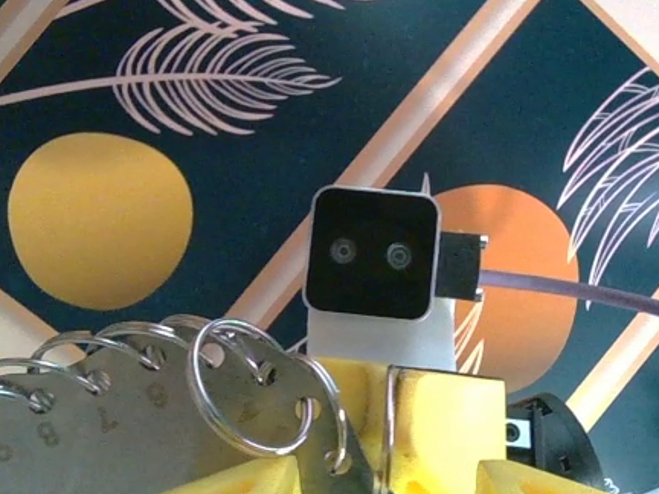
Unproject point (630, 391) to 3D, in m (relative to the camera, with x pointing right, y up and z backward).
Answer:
(0.340, -0.162, -0.648)

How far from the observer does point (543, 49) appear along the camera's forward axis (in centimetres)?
62.5

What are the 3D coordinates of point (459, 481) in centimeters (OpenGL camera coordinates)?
(2.4, -4.3, -10.7)

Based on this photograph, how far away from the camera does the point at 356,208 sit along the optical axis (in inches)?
7.81

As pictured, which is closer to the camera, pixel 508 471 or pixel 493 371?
pixel 508 471

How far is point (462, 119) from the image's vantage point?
0.627 meters

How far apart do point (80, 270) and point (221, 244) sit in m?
0.142

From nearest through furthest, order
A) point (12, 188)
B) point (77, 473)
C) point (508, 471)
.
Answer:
1. point (508, 471)
2. point (77, 473)
3. point (12, 188)

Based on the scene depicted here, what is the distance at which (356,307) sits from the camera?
0.649 ft

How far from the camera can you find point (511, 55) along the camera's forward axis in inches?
24.58

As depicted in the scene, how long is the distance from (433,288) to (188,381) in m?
0.112

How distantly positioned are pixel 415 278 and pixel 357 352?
0.031 meters

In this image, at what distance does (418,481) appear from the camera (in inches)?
4.09

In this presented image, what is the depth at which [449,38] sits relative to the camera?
622mm

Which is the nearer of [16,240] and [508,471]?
[508,471]

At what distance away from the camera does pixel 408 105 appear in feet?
2.048

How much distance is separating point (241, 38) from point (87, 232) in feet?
0.810

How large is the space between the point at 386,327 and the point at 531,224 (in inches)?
18.99

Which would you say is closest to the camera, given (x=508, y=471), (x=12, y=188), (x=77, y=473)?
(x=508, y=471)

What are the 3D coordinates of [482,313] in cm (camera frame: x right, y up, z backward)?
(16.6, -7.1, -63.8)

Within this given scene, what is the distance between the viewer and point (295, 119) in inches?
24.50

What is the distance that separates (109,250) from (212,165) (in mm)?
135

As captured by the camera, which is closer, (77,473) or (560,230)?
(77,473)
